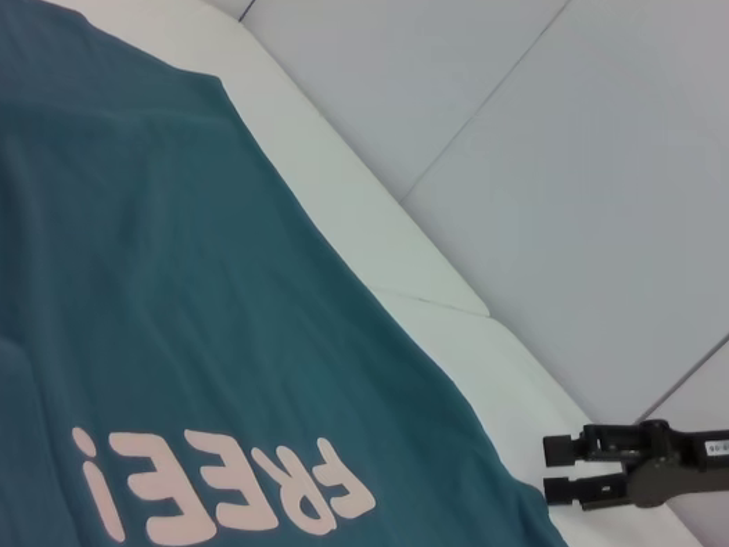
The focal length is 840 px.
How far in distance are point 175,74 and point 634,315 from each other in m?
0.502

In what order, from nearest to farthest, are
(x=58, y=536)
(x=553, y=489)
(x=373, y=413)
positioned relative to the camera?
1. (x=58, y=536)
2. (x=373, y=413)
3. (x=553, y=489)

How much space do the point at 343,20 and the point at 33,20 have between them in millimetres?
538

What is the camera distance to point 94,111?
0.554 meters

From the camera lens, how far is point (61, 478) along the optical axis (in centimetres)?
29.7

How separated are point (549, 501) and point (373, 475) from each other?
202 millimetres

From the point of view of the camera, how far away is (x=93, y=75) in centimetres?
62.4

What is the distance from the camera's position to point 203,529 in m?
0.333

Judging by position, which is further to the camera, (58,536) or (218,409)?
(218,409)

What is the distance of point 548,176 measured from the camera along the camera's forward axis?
92.2cm

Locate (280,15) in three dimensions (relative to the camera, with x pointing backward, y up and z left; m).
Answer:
(-1.157, 0.351, 0.114)

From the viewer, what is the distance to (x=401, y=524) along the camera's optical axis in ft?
1.432

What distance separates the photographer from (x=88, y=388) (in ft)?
1.149

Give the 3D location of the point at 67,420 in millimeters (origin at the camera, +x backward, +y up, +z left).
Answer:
(-320, -55, 111)

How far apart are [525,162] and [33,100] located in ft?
1.888

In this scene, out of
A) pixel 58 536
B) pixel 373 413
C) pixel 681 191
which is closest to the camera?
pixel 58 536

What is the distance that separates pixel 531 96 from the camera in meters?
0.941

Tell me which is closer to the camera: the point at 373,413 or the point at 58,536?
the point at 58,536

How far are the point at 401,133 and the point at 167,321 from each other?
65.5 cm

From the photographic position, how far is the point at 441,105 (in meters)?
1.009

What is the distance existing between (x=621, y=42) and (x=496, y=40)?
0.480 ft

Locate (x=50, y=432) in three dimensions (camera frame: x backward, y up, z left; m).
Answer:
(-0.306, -0.057, 0.112)

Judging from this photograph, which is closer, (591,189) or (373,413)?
(373,413)
